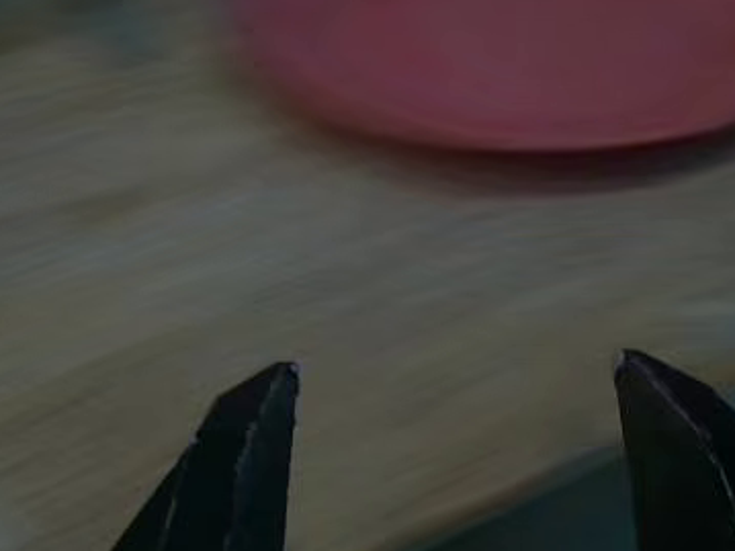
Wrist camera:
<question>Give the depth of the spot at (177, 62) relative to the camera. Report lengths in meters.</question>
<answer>Approximately 0.304 meters.</answer>
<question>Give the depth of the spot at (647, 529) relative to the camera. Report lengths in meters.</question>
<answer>Approximately 0.092 meters.</answer>
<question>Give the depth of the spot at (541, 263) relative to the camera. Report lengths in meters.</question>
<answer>Approximately 0.228 meters.</answer>
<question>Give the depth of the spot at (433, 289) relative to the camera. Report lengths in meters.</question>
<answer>Approximately 0.221 meters.</answer>
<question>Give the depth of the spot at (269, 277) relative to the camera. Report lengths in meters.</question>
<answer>Approximately 0.226 meters.</answer>
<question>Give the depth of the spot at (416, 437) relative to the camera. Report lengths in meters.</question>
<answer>Approximately 0.189 meters.</answer>
